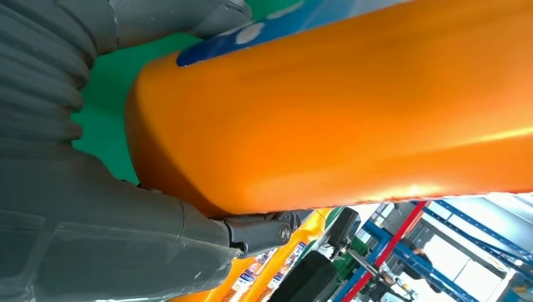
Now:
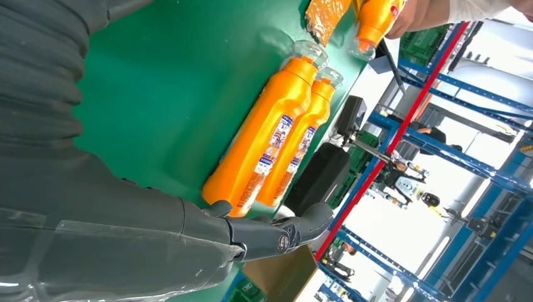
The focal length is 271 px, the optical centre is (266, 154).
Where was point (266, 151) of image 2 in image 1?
[250, 267]
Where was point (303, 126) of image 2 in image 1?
[294, 241]
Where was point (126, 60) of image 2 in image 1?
[126, 161]
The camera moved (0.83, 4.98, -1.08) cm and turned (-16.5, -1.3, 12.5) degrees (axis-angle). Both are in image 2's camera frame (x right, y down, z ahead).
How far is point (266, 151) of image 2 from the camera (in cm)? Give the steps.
Match in image 1: (250, 267)
Lens distortion: small
With the camera's turn undone = (250, 267) rotated by (16.5, 1.3, -12.5) degrees = (272, 184)
Shift in y = 184 - 151 = 33 px
Pixels from centre = 184 - 154 = 30 px
Depth = (focal length · move down - pixels from centre · move ahead) / shift = (271 · 4.98 - 30 · (-1.08)) / 33 = (1349.58 - (-32.4)) / 33 = 1381.98 / 33 = 41.9 cm
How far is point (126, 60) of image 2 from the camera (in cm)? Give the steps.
Match in image 1: (126, 161)
Lens distortion: small
With the camera's turn undone = (126, 161) rotated by (16.5, 1.3, -12.5) degrees = (128, 113)
Shift in y = 113 - 60 = 53 px
Pixels from centre = 113 - 154 = -41 px
Depth = (focal length · move down - pixels from centre · move ahead) / shift = (271 · 4.98 - (-41) · (-1.08)) / 53 = (1349.58 - 44.28) / 53 = 1305.3 / 53 = 24.6 cm
